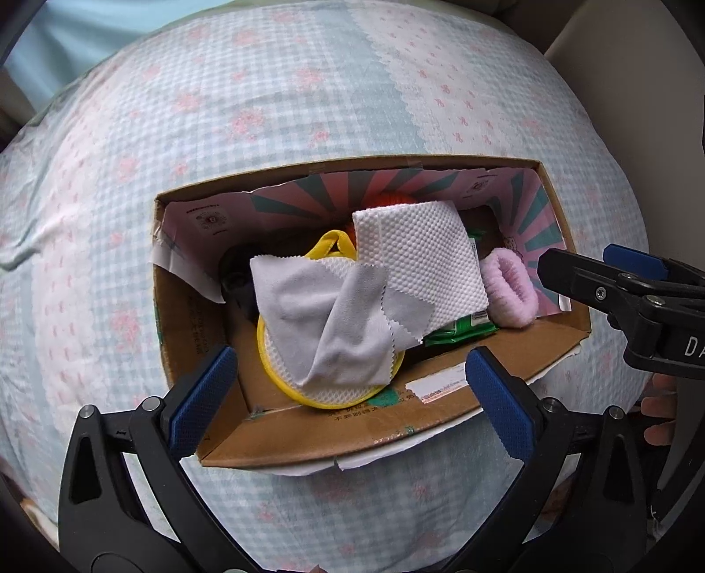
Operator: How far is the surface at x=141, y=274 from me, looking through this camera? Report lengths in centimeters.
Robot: Roughly 21.9 centimetres from the viewpoint.
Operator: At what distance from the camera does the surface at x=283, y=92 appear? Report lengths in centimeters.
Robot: Looks like 27.9 centimetres.
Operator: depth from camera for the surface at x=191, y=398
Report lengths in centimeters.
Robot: That's 7.4 centimetres.
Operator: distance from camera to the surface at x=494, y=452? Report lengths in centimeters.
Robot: I'd estimate 22.7 centimetres.
